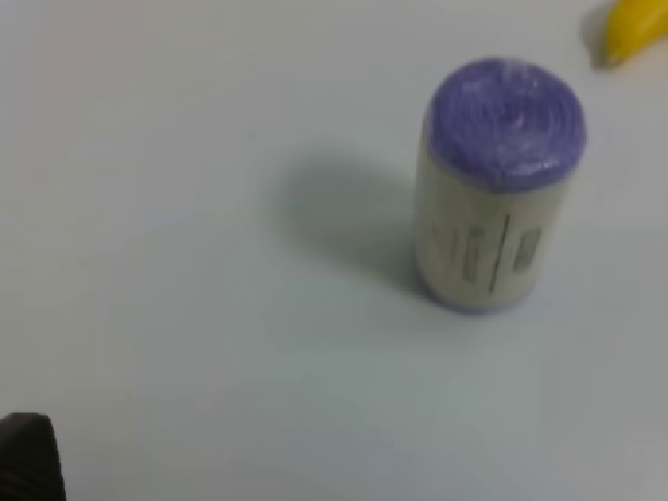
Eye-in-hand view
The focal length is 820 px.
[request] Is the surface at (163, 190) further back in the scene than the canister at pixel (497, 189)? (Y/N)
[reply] Y
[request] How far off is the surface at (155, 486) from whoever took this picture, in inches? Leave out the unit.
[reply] 13.6
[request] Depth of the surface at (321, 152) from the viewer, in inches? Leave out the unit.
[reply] 17.1
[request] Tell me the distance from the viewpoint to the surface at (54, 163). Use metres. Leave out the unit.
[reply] 0.432
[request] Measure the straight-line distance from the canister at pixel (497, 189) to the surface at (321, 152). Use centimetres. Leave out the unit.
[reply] 15.6
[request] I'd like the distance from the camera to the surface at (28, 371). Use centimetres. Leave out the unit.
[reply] 37.3
